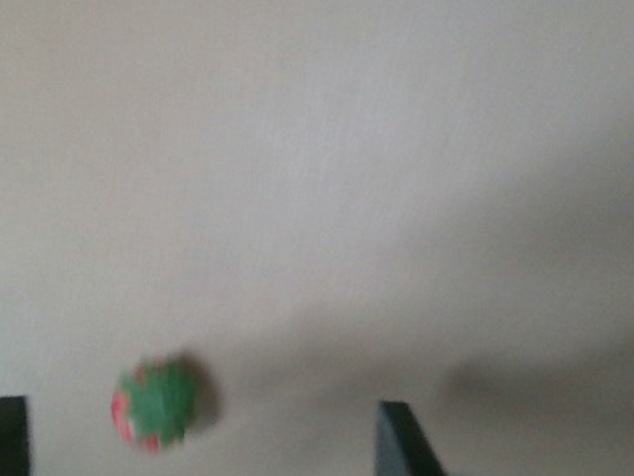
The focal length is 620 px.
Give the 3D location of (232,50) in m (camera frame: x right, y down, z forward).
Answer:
(-0.031, -0.069, 0.223)

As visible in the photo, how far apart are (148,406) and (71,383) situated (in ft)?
0.146

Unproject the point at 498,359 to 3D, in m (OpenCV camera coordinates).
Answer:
(0.058, 0.039, 0.209)

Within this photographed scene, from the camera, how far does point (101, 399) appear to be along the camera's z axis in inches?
10.22

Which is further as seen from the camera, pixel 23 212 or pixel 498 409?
pixel 23 212

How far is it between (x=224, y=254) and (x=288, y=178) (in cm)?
3.9

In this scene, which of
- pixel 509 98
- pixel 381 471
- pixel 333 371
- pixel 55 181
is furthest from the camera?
pixel 55 181

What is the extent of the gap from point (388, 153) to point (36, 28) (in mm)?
160

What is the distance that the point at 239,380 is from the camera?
239 mm

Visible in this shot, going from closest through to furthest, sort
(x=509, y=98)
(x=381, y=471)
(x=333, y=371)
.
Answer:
1. (x=381, y=471)
2. (x=509, y=98)
3. (x=333, y=371)

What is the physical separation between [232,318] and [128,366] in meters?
0.054

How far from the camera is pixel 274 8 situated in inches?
8.51

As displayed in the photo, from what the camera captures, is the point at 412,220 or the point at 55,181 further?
the point at 55,181

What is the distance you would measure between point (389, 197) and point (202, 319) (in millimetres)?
87

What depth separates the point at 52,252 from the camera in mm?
259

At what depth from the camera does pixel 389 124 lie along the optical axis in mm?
210

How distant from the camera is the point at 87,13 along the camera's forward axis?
23.9cm

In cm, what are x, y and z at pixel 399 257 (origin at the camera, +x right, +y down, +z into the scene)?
(2.7, 0.6, 21.4)

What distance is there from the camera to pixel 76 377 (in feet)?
0.861

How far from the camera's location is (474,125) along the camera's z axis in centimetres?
20.2

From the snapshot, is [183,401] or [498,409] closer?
[498,409]

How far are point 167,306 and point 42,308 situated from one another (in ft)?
0.211

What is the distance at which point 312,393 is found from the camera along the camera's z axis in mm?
230
